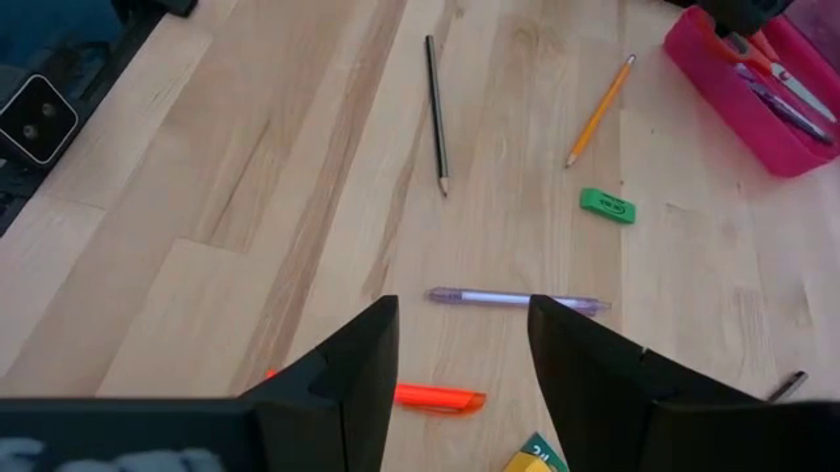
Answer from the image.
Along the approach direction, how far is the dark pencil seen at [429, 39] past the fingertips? The dark pencil seen at [429, 39] is 34.5 centimeters ahead.
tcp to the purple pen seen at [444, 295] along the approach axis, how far About 16.9 centimeters.
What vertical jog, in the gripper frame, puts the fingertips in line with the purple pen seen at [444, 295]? In the end effector's frame, the vertical correction needed to align with the purple pen seen at [444, 295] is 8.7 centimeters down.
